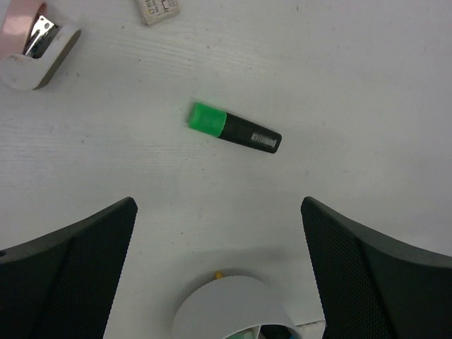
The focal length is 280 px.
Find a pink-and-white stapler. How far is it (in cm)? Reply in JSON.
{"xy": [35, 53], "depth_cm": 19.9}
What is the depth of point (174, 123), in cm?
27.4
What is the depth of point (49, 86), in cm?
22.9
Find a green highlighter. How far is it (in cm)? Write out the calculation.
Location: (235, 129)
Edge pixels: (230, 141), (239, 117)
Size in the image = sqrt((239 - 230)^2 + (141 - 117)^2) = 26 px
Physical size: about 2.6 cm
Distance from the camera = focal length * physical size / size in the image = 280 * 2.6 / 26 = 28.0 cm
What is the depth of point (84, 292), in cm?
9.8
